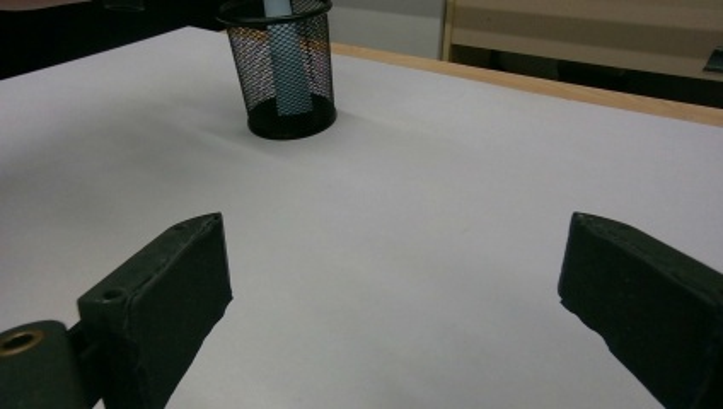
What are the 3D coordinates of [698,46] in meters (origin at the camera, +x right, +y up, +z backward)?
(0.959, 0.449, -1.045)

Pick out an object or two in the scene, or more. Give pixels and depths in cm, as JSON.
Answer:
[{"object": "cup", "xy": [256, 58], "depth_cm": 28.2}, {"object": "blue handle", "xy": [289, 77], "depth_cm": 29.2}]

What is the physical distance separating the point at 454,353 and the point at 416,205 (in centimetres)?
10.5

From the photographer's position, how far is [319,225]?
23.7 cm

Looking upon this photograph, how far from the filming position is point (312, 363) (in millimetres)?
167

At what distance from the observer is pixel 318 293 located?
0.644 feet

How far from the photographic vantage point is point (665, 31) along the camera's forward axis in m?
1.066

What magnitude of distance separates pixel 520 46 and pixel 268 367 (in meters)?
1.451

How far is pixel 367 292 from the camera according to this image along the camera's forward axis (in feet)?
0.644

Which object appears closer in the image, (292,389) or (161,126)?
(292,389)

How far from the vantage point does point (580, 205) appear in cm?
24.2

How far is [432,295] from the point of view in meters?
0.193

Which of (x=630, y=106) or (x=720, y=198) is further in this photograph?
(x=630, y=106)

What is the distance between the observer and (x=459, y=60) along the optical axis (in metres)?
1.556

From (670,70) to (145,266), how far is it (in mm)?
1489

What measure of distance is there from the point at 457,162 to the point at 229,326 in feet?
0.648

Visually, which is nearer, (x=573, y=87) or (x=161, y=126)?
(x=161, y=126)

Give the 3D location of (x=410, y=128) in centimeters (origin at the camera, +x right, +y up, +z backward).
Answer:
(4.5, 6.8, -32.9)
